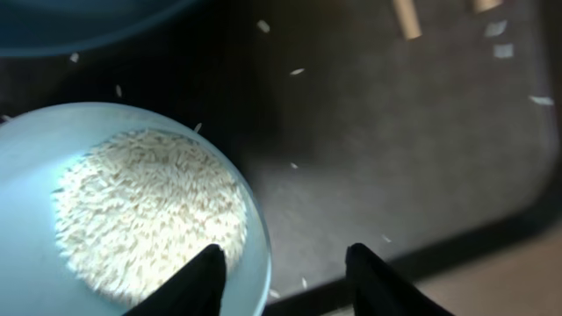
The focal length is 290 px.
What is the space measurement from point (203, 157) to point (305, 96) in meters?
0.06

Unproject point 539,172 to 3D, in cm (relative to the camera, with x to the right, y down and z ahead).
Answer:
(15.1, 0.8, 16.6)

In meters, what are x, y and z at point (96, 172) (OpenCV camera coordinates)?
(-0.089, 0.007, 0.135)

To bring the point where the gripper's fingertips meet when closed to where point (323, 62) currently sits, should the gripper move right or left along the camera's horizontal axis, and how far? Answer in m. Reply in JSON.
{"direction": "right", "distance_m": 0.021}

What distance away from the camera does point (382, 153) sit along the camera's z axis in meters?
0.15

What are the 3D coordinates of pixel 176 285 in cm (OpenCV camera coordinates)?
(-2.5, 3.0, 6.6)

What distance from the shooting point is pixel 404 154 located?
6.14 inches

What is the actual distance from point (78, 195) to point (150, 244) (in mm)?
42

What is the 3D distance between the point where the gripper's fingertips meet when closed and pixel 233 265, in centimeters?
5.9

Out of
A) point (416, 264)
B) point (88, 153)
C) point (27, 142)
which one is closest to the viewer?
point (27, 142)

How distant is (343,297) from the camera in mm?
167

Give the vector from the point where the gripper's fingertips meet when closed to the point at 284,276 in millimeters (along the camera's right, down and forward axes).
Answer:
(2, 35, 69)

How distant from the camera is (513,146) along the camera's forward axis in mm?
161

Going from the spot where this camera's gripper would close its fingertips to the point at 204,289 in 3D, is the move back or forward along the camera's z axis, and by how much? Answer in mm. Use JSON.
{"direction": "back", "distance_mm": 17}

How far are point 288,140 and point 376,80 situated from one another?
5.5cm

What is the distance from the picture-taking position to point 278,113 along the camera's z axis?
0.477ft

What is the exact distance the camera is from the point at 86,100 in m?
0.14

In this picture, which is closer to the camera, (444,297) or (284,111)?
(284,111)

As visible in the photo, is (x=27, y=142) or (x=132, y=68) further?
(x=132, y=68)

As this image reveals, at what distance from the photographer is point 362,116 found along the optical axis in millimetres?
149

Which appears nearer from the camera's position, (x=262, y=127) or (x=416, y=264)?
(x=262, y=127)

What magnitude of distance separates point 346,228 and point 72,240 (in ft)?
0.47

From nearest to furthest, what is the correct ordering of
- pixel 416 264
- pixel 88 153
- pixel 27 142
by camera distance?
pixel 27 142 → pixel 88 153 → pixel 416 264

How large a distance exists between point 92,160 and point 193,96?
5.6 centimetres

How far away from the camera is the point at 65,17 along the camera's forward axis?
0.12 m

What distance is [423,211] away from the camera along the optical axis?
164 millimetres

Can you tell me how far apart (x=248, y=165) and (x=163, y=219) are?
0.05 m
